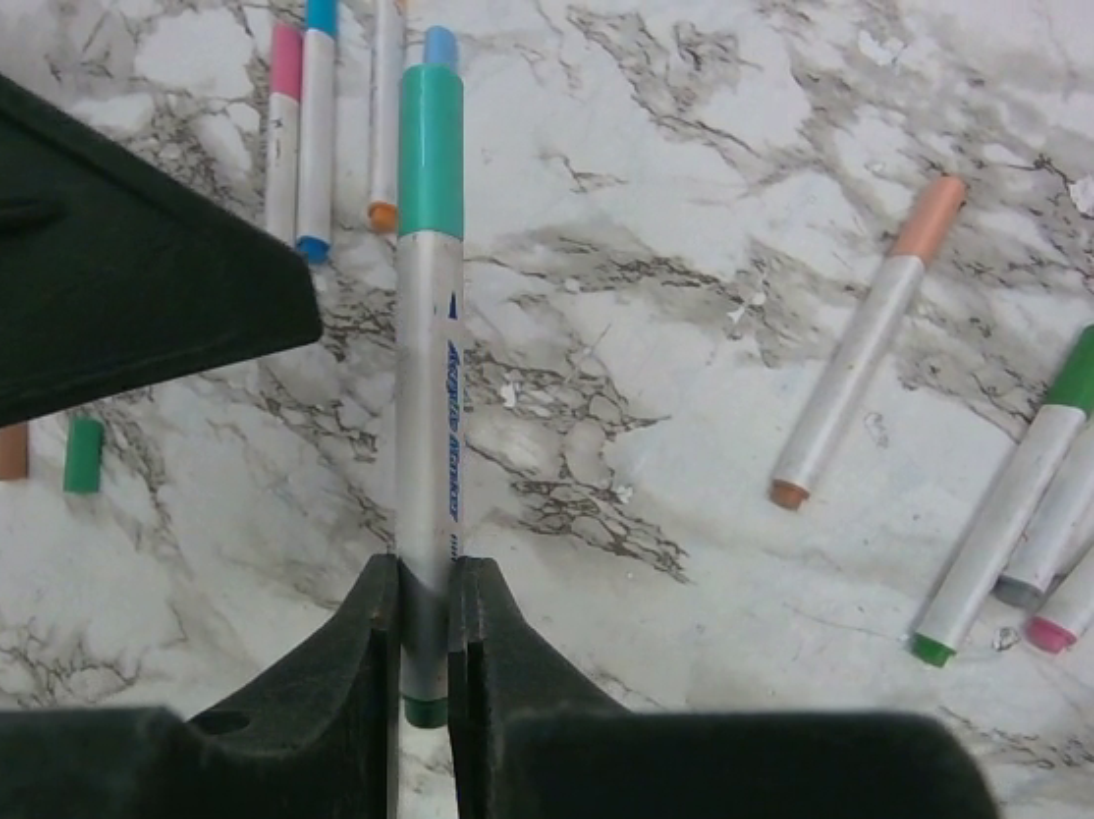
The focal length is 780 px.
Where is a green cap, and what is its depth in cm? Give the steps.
Location: (433, 97)
Opposite edges: (431, 65), (431, 230)
Size in the image = 230 - 65 = 165 px
Physical size ~ 3.0 cm
Distance = focal length * physical size / size in the image = 780 * 3.0 / 165 = 14.2 cm
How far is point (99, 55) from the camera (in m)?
0.335
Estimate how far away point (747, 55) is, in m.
0.282
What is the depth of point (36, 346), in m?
0.099
